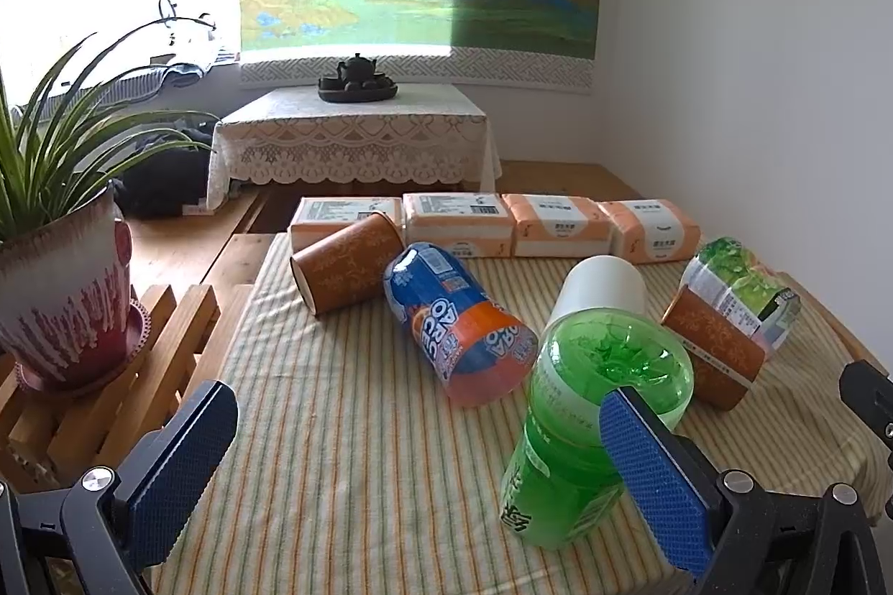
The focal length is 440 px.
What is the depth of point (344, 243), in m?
0.354
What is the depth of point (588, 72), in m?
1.687
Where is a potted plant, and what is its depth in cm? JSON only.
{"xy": [39, 236], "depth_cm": 21.0}
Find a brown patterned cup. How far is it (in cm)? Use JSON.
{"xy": [339, 271], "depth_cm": 34.6}
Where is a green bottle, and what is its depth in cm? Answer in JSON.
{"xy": [562, 482], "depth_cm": 16.2}
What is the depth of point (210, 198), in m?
1.074
